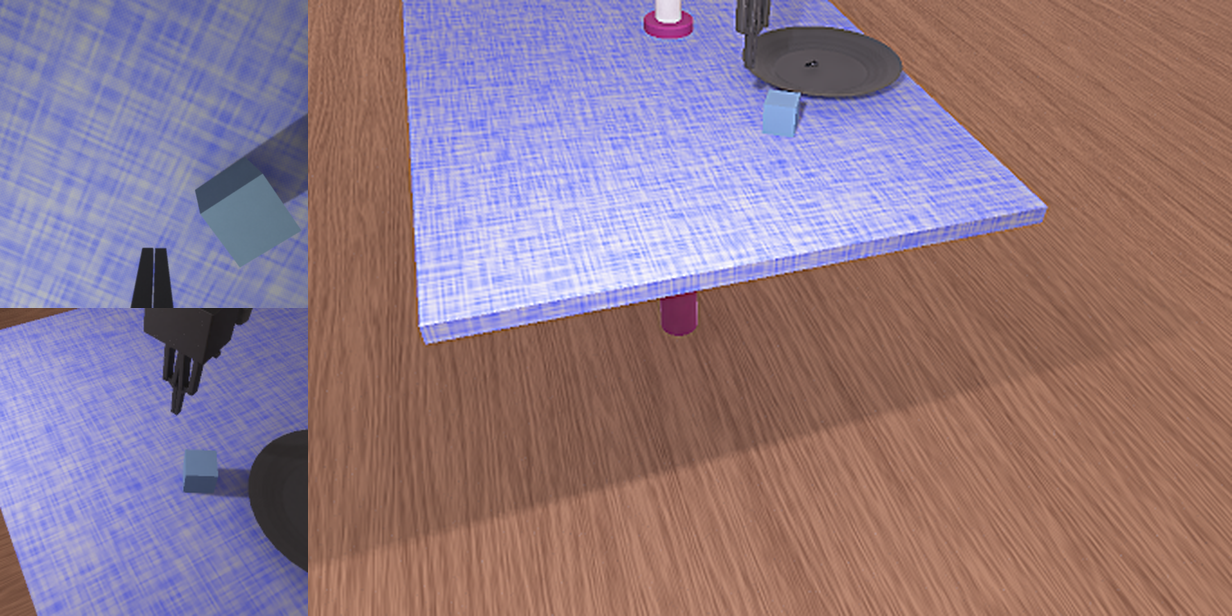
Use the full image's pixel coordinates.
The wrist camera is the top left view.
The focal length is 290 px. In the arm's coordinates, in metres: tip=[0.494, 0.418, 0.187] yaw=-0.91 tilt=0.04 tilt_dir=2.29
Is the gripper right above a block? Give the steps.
Block: at (245, 212)
Going straight down, the gripper lands at: (162, 183)
Offset right in the picture ≈ 0.055 m
Offset up in the picture ≈ -0.003 m
Picture right, in the arm's axes = (cos(yaw), sin(yaw)) = (cos(-0.91), sin(-0.91)) = (0.614, -0.790)
Picture up, in the arm's axes = (-sin(yaw), cos(yaw)) = (0.790, 0.614)
Move = offset right * picture right + offset up * picture up = 0.055 * (0.614, -0.790) + (-0.003) * (0.790, 0.614) = (0.031, -0.045) m
Target = tip + move = (0.494, 0.418) + (0.031, -0.045) = (0.525, 0.373) m
Length of the move = sqrt(0.031^2 + (-0.045)^2) = 0.055 m
Lined up (within 0.02 m)? 0.055 >= 0.02, so no
